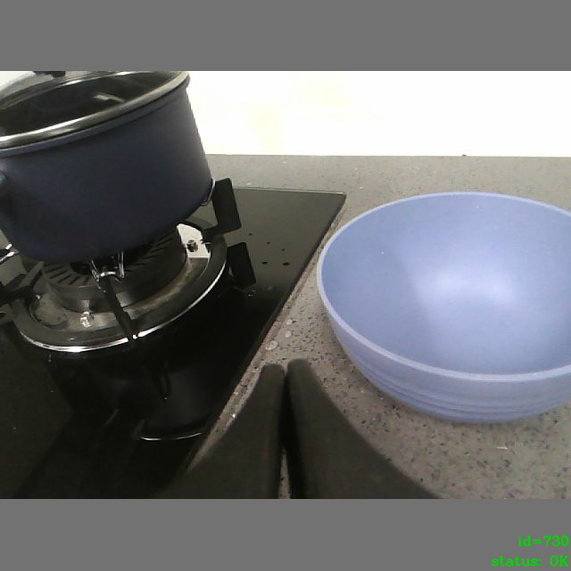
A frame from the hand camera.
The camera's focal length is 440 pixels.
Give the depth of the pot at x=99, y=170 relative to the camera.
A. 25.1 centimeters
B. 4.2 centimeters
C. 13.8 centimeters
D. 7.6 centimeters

A.

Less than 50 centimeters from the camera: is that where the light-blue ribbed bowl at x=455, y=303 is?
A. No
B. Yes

B.

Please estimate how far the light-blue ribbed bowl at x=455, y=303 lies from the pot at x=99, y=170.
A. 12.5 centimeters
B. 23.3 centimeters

B.

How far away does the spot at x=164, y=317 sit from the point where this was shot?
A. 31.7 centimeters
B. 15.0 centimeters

A.

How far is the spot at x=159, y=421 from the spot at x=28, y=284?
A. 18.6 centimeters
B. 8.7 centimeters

A.

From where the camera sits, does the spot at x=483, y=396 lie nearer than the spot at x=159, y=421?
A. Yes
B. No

A.

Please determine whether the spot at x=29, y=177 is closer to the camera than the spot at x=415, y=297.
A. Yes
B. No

A.

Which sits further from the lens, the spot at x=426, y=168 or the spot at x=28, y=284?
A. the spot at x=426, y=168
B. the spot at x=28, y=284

A.

